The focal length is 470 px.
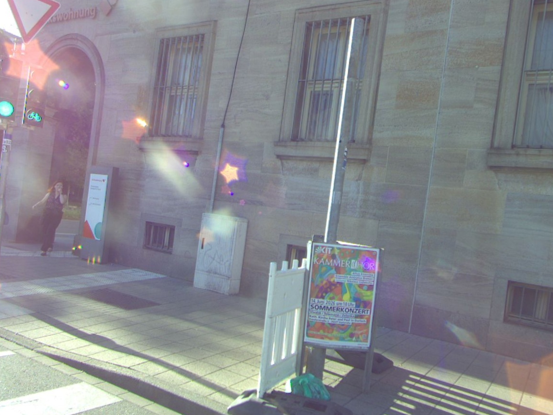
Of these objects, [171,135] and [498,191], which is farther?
[171,135]

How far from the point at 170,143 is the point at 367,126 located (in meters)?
4.03

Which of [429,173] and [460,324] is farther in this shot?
[429,173]

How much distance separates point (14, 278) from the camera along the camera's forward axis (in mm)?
7787

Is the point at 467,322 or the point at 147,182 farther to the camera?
the point at 147,182

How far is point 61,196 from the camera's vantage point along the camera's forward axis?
10.5 meters

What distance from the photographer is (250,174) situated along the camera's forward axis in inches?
330

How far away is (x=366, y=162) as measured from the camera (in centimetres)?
721

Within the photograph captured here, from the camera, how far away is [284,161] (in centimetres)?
806

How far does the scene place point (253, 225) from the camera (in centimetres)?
826

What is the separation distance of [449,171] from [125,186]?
6566 mm

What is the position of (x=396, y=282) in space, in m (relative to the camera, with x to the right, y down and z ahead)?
(1.72, 1.03, 6.74)

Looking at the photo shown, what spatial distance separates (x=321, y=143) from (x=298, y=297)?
13.1 ft

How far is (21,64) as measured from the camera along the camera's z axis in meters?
6.58

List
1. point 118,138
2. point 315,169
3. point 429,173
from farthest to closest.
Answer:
point 118,138, point 315,169, point 429,173

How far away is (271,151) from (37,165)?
733 centimetres

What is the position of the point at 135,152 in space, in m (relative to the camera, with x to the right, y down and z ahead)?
(-2.95, -1.10, 9.98)

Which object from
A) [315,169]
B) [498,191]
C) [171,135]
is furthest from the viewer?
[171,135]

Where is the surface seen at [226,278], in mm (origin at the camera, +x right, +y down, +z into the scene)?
(-859, 1162, 8078)

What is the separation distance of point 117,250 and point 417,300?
627cm

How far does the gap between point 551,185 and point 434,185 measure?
143 centimetres

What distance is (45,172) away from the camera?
40.9ft

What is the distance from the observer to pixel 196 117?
9075 millimetres
